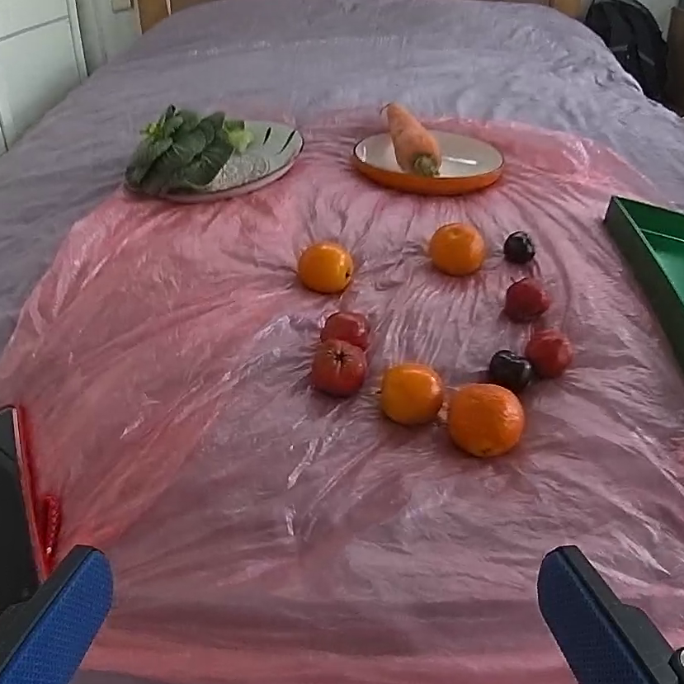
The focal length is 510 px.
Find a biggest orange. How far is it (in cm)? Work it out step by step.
Pixel: (484, 417)
Edges: (486, 384), (486, 456)
Span in pixels = 456 - 384 = 72 px
True span ≈ 4.1 cm
Distance from the camera = focal length · true span / span in pixels = 510 · 4.1 / 72 = 29.0 cm
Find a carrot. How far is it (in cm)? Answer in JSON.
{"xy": [416, 146], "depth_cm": 47.2}
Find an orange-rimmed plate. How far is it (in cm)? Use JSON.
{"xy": [471, 164], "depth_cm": 51.4}
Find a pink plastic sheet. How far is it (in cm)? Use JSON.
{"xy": [301, 548], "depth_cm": 24.1}
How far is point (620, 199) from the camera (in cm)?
42.2
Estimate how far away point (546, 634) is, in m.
0.20
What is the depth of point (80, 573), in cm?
9.3
